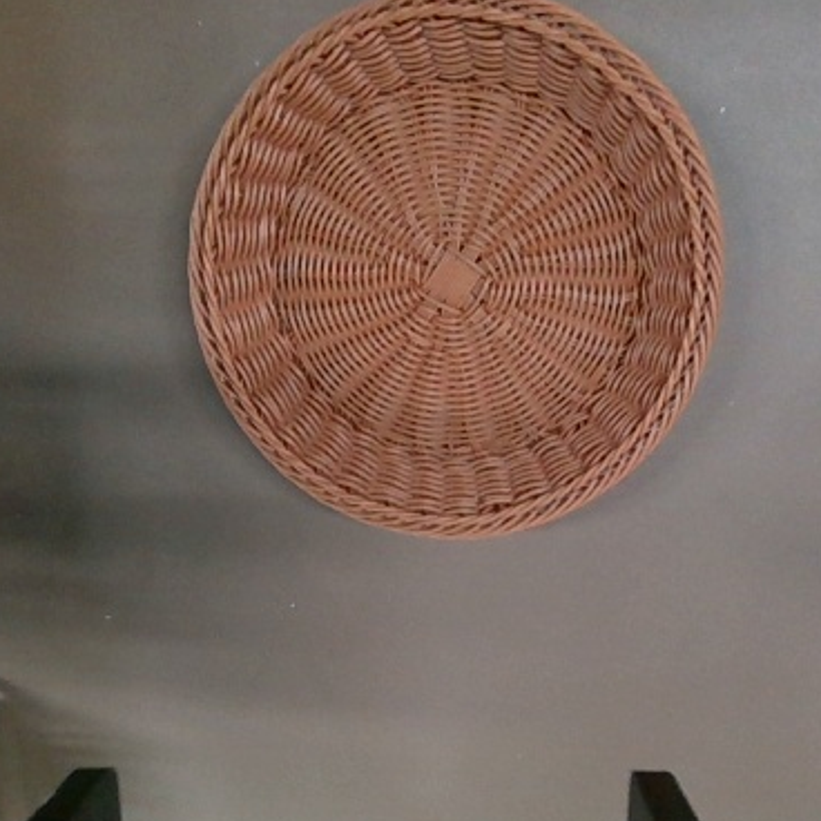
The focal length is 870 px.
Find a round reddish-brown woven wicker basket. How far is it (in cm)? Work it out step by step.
Location: (456, 233)
Opposite edges: (190, 262), (719, 262)
Size in the image = 719 - 190 = 529 px
Physical size ≈ 29.0 cm
Distance from the camera = focal length × physical size / size in the image = 870 × 29.0 / 529 = 47.7 cm
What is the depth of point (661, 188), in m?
0.47
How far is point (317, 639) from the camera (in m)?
0.61
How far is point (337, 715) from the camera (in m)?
0.63
